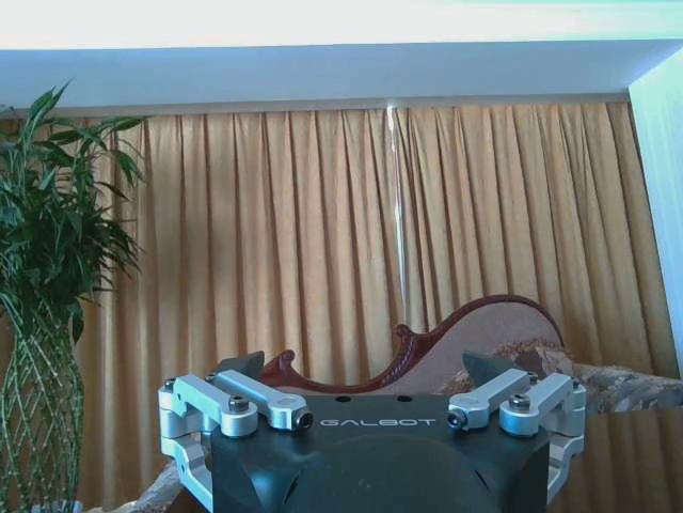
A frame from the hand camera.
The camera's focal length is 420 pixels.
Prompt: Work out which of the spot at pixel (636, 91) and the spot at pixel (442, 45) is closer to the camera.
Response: spot at pixel (442, 45)

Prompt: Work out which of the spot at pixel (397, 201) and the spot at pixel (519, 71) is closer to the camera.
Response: spot at pixel (519, 71)

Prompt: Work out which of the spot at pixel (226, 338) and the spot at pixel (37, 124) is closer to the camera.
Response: spot at pixel (37, 124)

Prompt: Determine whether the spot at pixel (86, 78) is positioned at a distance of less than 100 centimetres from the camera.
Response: No

